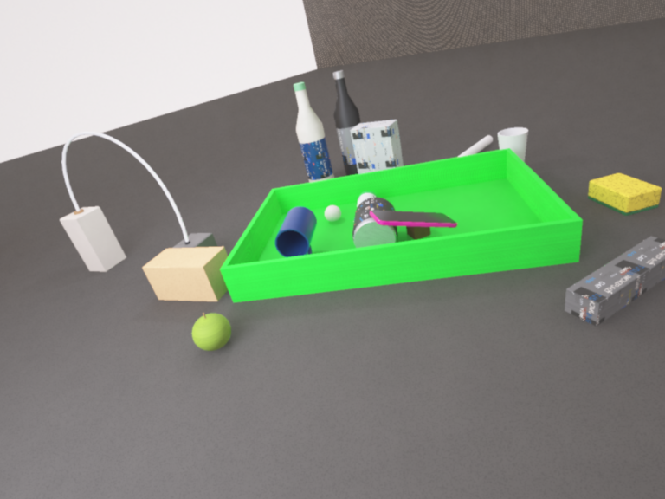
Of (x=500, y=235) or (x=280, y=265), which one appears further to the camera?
(x=280, y=265)

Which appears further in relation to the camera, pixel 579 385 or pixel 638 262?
pixel 638 262

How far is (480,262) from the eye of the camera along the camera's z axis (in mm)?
659

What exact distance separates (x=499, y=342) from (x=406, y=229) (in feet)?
1.158

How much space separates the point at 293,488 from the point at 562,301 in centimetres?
43.6

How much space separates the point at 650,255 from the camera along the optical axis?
556mm

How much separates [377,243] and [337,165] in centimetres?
70.2

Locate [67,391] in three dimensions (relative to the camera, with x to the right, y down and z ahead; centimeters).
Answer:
(-41.9, 22.4, 63.5)

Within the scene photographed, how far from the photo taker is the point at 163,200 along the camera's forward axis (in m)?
1.477

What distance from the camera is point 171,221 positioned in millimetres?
1249

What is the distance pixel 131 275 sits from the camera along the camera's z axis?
3.169ft

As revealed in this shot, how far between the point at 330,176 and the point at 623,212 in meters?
0.715

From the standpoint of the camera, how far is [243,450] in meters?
0.470

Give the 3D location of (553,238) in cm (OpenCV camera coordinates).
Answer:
(34.7, -1.7, 62.5)

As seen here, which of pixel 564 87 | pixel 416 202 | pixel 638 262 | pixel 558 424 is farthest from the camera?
pixel 564 87

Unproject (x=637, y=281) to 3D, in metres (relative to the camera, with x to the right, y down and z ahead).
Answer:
(0.404, 0.042, 0.528)

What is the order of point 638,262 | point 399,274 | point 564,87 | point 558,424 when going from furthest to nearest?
point 564,87
point 399,274
point 638,262
point 558,424

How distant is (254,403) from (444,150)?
1.027m

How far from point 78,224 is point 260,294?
1.749 feet

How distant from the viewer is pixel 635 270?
53.6 centimetres

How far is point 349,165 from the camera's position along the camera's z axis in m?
1.234

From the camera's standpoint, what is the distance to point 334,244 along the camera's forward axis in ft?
2.850
